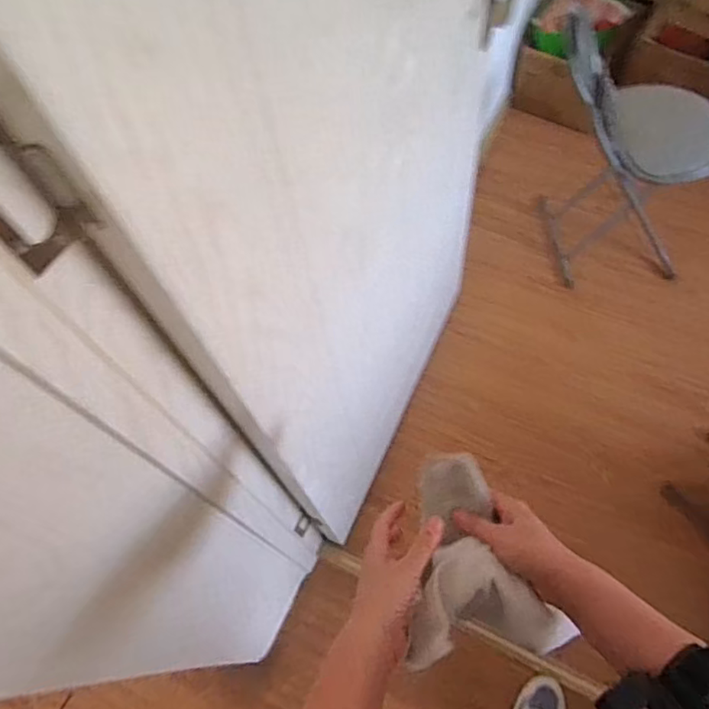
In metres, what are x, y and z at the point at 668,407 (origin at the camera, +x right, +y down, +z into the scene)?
(0.923, 0.146, 1.639)

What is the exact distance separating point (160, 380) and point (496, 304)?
4.847 ft

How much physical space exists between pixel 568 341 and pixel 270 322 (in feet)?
4.618

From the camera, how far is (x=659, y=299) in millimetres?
1950

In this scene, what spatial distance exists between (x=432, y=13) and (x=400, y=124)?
0.139 meters

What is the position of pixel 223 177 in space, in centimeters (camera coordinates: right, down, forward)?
(-9.4, -13.1, 41.0)

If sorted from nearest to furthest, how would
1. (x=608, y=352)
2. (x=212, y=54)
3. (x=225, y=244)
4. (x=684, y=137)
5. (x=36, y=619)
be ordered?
(x=212, y=54) → (x=225, y=244) → (x=36, y=619) → (x=684, y=137) → (x=608, y=352)

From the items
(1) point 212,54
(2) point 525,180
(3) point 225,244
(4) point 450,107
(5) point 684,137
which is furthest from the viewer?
(2) point 525,180

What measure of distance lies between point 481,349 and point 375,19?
53.04 inches

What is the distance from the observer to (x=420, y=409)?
1.778 m

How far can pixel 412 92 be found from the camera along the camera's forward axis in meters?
0.724

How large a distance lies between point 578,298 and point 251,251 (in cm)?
166.8

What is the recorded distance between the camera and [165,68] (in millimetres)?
314

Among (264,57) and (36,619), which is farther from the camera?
(36,619)

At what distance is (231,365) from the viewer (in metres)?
0.539

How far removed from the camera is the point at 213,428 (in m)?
0.668

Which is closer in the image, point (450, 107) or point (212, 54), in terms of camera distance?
point (212, 54)

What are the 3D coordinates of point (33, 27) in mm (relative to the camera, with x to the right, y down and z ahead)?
(-135, -139, 238)

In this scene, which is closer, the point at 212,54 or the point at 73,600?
the point at 212,54

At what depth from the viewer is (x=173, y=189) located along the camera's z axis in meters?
0.360

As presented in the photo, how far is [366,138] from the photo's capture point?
65.8 centimetres

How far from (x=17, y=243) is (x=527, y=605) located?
1.658 ft

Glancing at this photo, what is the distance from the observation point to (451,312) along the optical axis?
72.05 inches
